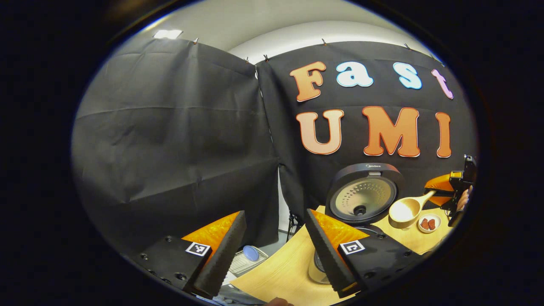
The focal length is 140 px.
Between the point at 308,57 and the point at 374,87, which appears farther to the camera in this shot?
the point at 308,57

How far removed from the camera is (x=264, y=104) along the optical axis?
1.150m

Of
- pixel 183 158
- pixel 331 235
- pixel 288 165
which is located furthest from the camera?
pixel 288 165

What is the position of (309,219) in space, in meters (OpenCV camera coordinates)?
(0.041, 0.079, 0.127)

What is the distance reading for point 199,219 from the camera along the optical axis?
1.661 feet

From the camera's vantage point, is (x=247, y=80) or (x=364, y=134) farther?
(x=247, y=80)

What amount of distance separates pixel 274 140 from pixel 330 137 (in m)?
0.477

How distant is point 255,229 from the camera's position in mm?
1010

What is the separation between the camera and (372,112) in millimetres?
586

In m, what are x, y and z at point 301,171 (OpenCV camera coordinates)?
(0.249, 0.161, 1.102)

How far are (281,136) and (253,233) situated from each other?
99.1 cm

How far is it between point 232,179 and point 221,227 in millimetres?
644

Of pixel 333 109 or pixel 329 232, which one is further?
pixel 333 109

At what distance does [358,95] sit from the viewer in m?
0.627

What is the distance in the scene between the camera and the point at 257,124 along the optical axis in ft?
3.389

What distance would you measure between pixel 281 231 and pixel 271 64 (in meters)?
2.021

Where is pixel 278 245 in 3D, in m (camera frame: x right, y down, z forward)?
(0.084, 1.171, 1.224)

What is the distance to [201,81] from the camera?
23.65 inches

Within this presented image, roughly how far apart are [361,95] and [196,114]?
0.931 m

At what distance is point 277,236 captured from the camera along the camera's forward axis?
125.0cm

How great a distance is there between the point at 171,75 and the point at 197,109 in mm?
276

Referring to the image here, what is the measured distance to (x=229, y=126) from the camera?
77.1 cm

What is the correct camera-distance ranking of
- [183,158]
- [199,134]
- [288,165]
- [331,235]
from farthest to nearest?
[288,165], [199,134], [183,158], [331,235]
